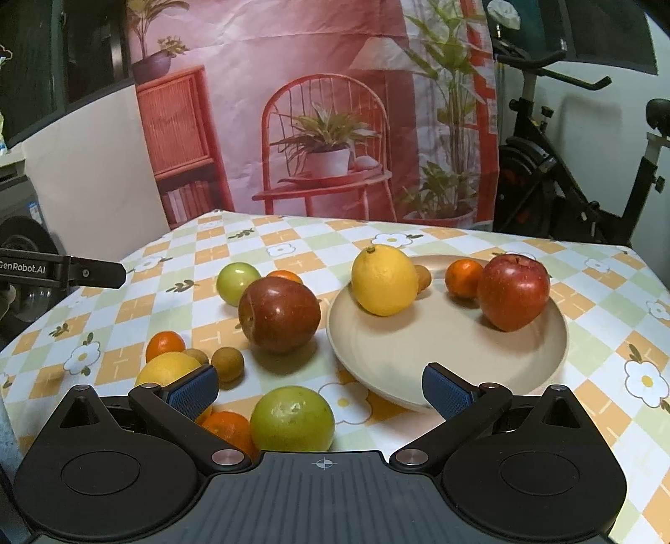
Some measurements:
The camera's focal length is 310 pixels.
depth at the lemon seen at [384, 280] ... 9 in
camera range to the dark red apple seen at [279, 314] ... 9 in
depth at the large green fruit seen at [292, 419] ... 6 in
estimated depth of the beige plate seen at [452, 356] ... 9 in
